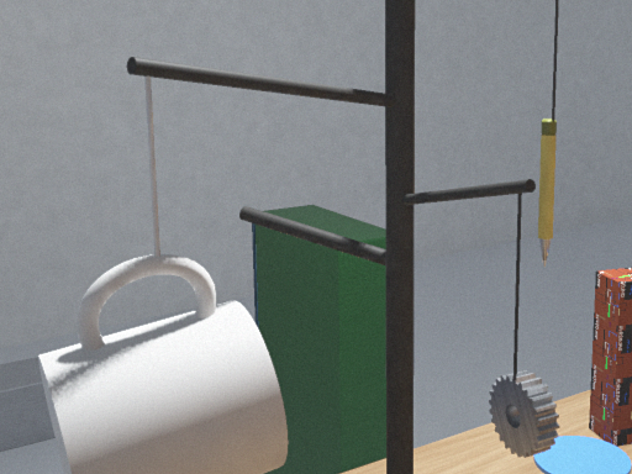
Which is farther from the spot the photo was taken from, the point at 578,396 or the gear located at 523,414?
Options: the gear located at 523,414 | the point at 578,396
the point at 578,396
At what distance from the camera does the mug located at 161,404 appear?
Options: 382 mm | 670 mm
382 mm
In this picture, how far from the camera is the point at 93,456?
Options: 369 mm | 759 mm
369 mm
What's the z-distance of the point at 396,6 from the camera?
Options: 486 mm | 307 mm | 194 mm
486 mm
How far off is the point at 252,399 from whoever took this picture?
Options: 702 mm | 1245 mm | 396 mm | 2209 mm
396 mm
